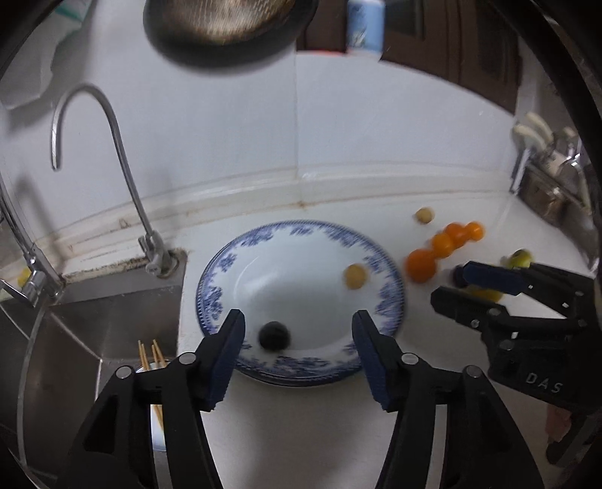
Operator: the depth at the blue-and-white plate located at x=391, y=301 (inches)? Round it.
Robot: 9 inches.
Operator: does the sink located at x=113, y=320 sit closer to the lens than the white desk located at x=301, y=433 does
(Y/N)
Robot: N.
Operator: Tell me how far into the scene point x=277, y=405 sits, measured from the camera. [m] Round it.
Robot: 0.15 metres.
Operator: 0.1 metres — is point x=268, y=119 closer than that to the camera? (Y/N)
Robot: N.
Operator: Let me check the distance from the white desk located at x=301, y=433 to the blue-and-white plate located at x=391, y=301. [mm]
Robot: 149 millimetres.
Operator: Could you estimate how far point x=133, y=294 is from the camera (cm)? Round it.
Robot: 26 centimetres.
